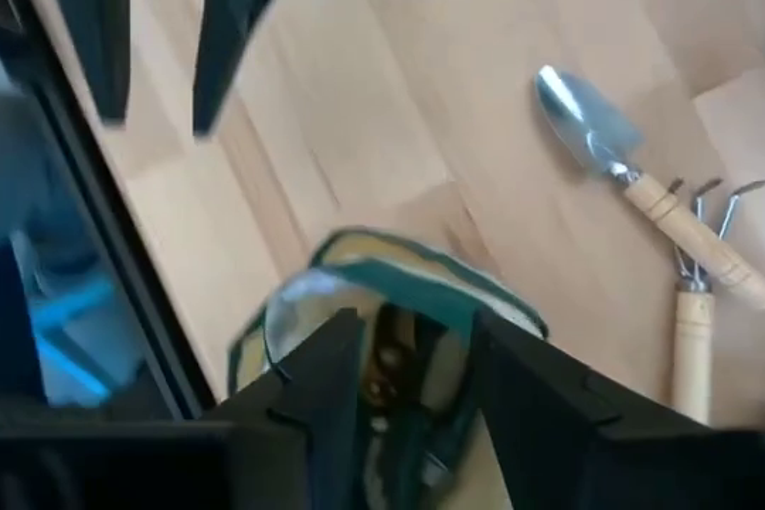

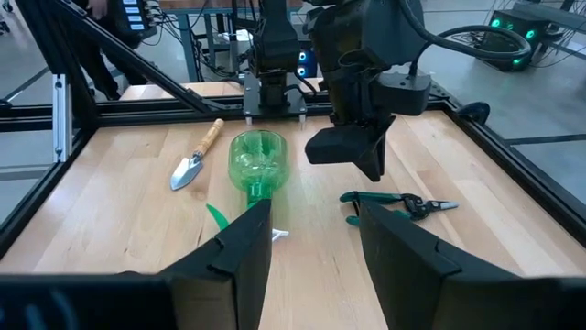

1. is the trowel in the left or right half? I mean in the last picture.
left
